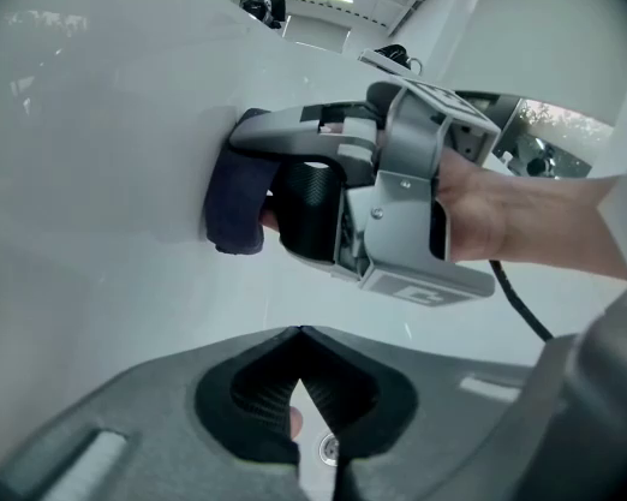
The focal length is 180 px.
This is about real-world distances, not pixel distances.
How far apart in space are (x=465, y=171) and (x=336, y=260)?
0.11m

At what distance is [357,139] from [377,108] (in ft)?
0.11

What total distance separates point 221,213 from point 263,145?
0.06m

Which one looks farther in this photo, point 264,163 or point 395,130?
point 264,163

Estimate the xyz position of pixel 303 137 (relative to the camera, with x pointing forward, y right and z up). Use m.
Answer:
(0.108, -0.006, 0.075)

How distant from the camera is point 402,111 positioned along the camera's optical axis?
8.8cm

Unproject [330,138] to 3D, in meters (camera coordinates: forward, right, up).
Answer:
(0.107, 0.012, 0.073)

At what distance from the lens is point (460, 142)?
4.25 inches

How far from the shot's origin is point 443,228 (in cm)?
10.0

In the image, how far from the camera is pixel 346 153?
0.361ft

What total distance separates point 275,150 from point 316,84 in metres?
0.57

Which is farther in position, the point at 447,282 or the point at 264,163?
the point at 264,163

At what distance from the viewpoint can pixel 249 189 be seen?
0.12m

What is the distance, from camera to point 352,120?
0.11m

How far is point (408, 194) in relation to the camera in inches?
3.66

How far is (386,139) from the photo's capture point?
0.09 m

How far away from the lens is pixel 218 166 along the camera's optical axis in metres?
0.13

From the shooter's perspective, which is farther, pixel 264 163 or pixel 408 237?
pixel 264 163

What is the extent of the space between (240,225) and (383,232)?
0.10m

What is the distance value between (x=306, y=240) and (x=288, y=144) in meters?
0.07

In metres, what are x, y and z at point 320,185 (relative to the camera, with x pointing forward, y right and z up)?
(0.131, 0.005, 0.049)
